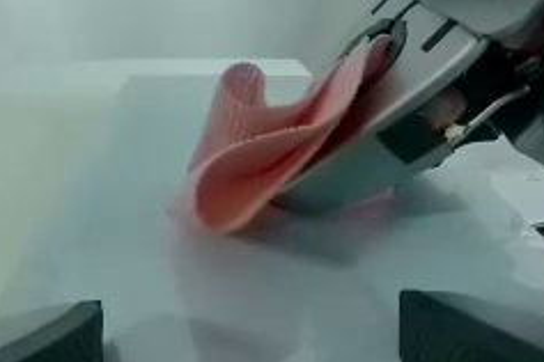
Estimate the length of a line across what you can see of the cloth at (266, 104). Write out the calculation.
Real span ~ 4.4 cm
Edge pixels: (230, 68), (316, 154)
Span in pixels = sqrt((316 - 230)**2 + (154 - 68)**2) = 122 px
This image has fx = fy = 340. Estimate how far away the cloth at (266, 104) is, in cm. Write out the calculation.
Distance from the camera = focal length * real span / span in pixels = 340 * 4.4 / 122 = 12.3 cm
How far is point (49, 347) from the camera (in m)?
0.062
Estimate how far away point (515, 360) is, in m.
0.048
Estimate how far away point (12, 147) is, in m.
0.289
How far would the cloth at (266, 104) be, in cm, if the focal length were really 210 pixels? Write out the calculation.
Distance from the camera = focal length * real span / span in pixels = 210 * 4.4 / 122 = 7.6 cm
